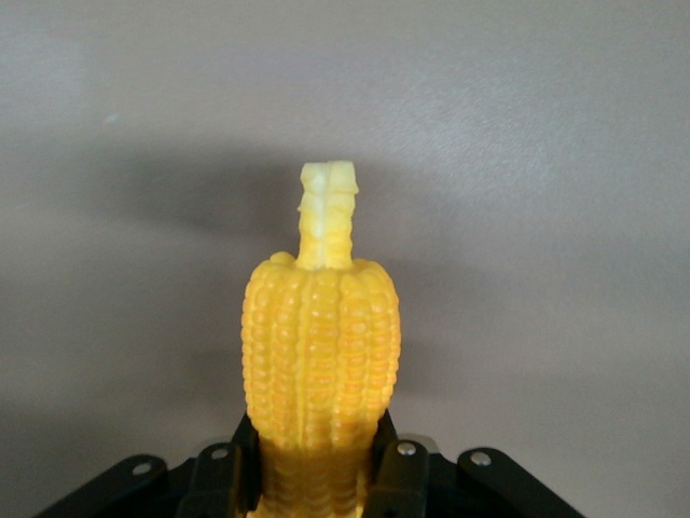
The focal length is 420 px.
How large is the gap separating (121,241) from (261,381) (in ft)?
0.366

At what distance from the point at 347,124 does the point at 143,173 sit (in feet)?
0.302

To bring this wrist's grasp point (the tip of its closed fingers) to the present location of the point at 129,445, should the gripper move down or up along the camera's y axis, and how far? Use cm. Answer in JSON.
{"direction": "down", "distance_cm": 3.6}

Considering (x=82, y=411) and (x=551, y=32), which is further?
(x=82, y=411)

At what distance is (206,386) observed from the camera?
0.205 m

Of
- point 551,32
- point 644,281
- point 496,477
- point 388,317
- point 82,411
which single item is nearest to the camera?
point 496,477

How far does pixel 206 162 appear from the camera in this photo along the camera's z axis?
181 mm

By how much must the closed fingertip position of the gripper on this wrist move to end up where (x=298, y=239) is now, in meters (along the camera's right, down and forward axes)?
(-0.011, -0.069, 0.023)

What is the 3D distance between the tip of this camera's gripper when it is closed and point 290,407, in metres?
0.045

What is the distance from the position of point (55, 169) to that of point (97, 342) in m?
0.083

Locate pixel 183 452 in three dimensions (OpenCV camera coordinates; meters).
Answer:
(-0.085, 0.099, 0.214)

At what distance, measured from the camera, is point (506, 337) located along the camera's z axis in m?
0.193

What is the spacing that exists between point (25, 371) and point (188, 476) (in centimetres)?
15.1

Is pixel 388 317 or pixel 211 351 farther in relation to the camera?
pixel 211 351

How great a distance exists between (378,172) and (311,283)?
76 mm

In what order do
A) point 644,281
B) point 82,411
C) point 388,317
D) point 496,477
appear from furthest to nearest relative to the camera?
1. point 82,411
2. point 644,281
3. point 388,317
4. point 496,477

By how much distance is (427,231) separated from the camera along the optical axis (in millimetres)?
184

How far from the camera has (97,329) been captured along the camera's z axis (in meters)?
0.200

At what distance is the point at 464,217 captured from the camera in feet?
0.596

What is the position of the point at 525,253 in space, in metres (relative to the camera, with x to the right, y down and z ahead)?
(0.079, -0.003, 0.184)

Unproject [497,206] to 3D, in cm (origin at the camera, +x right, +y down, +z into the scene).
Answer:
(6.5, -2.3, 18.0)

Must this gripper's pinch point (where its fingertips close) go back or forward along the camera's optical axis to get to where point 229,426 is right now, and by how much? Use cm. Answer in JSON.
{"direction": "forward", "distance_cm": 4.6}

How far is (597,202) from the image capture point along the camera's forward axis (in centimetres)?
17.8

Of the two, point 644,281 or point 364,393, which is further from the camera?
point 644,281

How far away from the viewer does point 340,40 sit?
168mm

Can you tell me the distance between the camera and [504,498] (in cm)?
9.4

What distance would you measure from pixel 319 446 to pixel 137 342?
12.2cm
